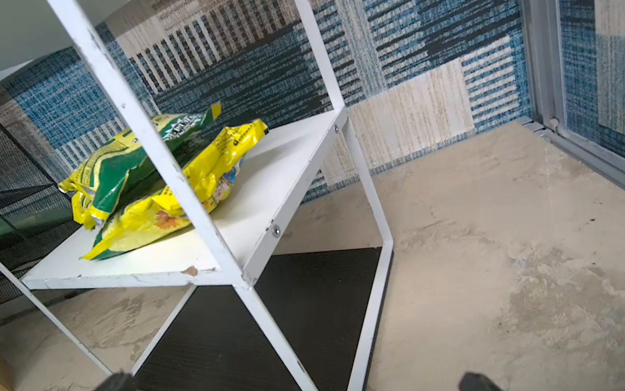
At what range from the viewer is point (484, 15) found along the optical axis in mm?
505

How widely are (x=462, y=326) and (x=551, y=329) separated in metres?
0.062

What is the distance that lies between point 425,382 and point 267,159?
0.214 metres

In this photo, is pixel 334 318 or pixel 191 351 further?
pixel 191 351

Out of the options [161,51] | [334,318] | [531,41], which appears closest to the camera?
[334,318]

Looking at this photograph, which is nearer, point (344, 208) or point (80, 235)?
point (80, 235)

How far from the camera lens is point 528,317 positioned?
0.285 metres

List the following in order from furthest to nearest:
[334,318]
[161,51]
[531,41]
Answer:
[161,51] → [531,41] → [334,318]

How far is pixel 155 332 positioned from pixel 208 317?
0.104 metres

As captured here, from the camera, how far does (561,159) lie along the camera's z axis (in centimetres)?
42.2

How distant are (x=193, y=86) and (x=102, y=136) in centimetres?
19.5

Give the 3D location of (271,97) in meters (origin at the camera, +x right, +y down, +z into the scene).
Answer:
(-0.069, -0.152, 0.568)

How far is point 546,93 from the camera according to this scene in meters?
0.523

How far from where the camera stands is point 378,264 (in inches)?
15.19

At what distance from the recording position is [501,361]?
0.266 metres

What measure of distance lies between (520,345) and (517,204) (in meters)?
0.171

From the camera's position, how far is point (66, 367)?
19.48 inches

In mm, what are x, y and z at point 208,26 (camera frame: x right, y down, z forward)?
(-160, -239, 515)

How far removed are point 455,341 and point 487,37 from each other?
42.4 cm

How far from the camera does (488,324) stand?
0.292 m

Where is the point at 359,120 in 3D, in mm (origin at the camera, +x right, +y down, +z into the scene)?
(77, -116, 577)

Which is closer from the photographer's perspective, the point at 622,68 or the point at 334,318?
the point at 334,318

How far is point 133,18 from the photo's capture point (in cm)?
50.5
